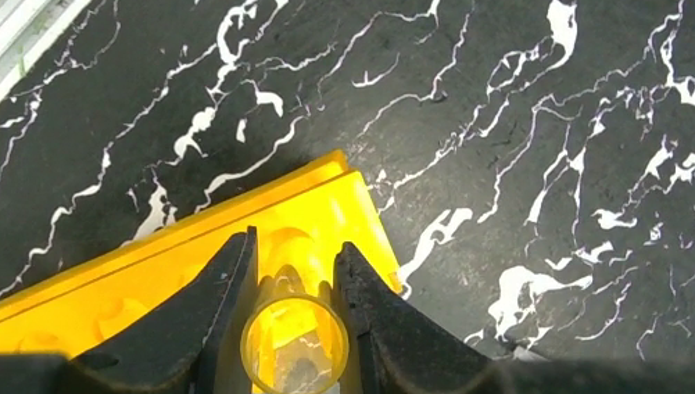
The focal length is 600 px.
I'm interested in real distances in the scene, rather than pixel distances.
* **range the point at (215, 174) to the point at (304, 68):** 6.8 cm.
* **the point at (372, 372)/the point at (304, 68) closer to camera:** The point at (372, 372).
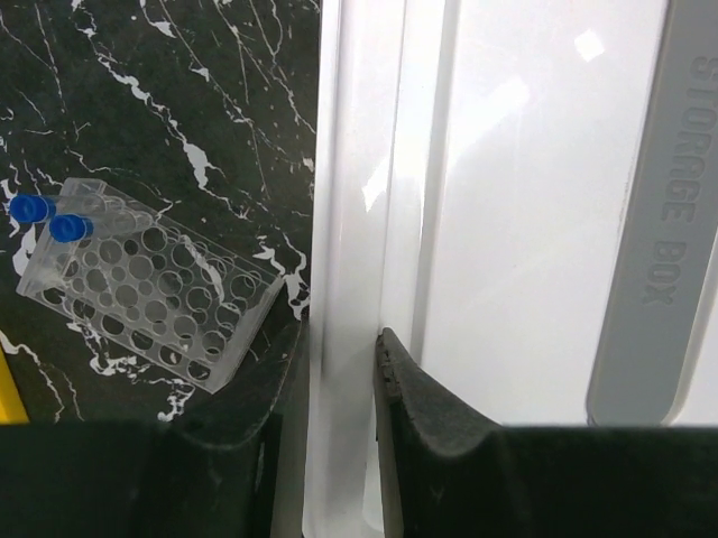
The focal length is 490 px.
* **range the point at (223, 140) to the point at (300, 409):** 22.6 cm.
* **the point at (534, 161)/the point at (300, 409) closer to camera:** The point at (300, 409).
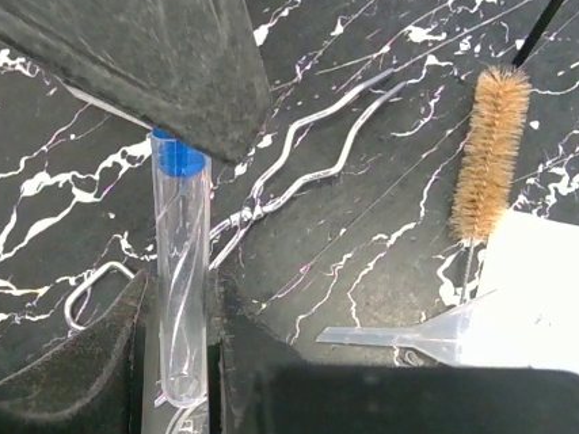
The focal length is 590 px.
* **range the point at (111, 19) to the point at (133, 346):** 5.0 cm.
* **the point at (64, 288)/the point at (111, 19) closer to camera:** The point at (111, 19).
